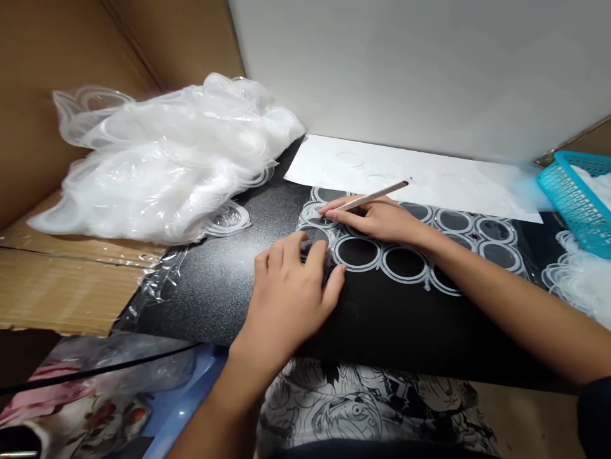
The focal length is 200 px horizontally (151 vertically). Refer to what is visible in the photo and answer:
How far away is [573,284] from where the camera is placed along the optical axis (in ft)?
0.859

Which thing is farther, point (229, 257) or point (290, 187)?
point (290, 187)

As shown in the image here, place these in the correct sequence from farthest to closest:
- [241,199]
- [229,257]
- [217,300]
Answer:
1. [241,199]
2. [229,257]
3. [217,300]

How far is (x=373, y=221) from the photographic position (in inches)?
9.75

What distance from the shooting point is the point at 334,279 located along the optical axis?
23.0 centimetres

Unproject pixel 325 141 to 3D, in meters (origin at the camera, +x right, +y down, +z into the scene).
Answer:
(0.044, -0.252, 0.417)

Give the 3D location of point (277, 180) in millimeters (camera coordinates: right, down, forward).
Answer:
(-48, -117, 357)

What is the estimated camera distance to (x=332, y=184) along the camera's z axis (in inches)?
13.85

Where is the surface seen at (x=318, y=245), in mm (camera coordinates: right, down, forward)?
(16, 24, 233)

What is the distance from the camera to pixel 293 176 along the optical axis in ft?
1.164

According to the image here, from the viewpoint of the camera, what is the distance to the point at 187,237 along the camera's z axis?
10.99 inches

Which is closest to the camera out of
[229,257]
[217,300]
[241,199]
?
[217,300]

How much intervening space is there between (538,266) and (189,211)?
0.522 m

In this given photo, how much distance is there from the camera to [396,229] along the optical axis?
239 mm

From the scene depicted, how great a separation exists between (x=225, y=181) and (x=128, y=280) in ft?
0.666

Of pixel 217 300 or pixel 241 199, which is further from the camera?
pixel 241 199

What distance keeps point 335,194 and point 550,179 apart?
16.50 inches

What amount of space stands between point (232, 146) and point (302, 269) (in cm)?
25.8

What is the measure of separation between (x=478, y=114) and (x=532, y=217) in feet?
0.963

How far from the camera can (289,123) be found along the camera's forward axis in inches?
14.66

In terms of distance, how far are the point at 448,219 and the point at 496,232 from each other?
8.6 cm

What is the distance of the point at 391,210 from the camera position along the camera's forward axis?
0.787 feet
